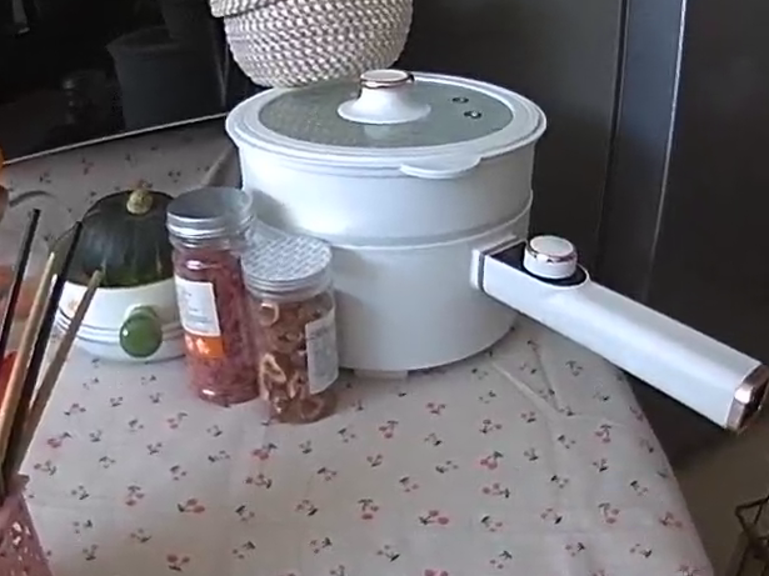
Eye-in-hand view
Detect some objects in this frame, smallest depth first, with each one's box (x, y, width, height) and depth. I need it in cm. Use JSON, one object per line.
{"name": "white electric pot", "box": [228, 70, 540, 359], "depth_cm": 47.6}
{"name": "glass jar", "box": [243, 227, 97, 197], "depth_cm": 47.7}
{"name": "glass jar", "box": [166, 187, 93, 219], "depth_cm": 48.6}
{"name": "dark green pumpkin", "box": [68, 186, 105, 101], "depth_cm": 58.1}

